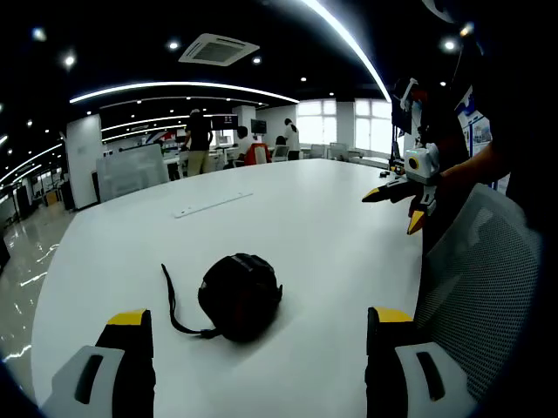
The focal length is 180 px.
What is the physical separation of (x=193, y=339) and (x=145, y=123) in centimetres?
754.4

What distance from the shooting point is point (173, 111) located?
201.88 inches

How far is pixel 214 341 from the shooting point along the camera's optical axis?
0.570 ft

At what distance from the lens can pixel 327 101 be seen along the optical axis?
17.185 ft

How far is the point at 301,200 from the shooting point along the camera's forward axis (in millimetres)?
608

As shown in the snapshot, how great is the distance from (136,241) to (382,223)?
64.4 centimetres

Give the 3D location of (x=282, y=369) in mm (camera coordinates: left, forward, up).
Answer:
(-13, 144, -153)

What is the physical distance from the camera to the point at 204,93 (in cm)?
432.0

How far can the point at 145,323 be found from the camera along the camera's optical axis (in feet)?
0.24

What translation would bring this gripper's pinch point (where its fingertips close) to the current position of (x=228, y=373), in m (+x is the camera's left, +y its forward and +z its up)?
(0.046, 0.023, -0.099)

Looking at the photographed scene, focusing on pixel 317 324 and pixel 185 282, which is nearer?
pixel 317 324

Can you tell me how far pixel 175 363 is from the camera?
0.453 ft

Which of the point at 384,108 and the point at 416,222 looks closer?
the point at 416,222

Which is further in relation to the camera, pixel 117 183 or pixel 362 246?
pixel 117 183

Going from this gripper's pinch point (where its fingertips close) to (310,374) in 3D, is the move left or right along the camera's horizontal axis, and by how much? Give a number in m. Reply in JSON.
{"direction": "right", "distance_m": 0.038}

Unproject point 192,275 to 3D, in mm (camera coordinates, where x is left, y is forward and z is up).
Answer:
(129, 279, -92)

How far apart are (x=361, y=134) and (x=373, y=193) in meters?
5.90

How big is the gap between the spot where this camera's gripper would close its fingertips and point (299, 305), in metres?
0.13

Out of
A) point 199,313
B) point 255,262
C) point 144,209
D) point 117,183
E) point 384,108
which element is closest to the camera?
point 255,262

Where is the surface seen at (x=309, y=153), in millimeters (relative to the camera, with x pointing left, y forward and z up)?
(-1125, 4889, 1874)

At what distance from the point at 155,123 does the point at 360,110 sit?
7102 millimetres

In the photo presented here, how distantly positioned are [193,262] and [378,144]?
5.96 metres

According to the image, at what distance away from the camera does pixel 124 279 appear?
247 millimetres

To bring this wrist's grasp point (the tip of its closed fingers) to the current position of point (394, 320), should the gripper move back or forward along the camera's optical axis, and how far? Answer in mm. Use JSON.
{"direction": "back", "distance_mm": 44}

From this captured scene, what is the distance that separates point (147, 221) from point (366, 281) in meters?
0.57

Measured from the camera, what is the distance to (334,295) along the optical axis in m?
0.24

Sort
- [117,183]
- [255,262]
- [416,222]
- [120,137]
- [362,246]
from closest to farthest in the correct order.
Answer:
1. [255,262]
2. [416,222]
3. [362,246]
4. [117,183]
5. [120,137]
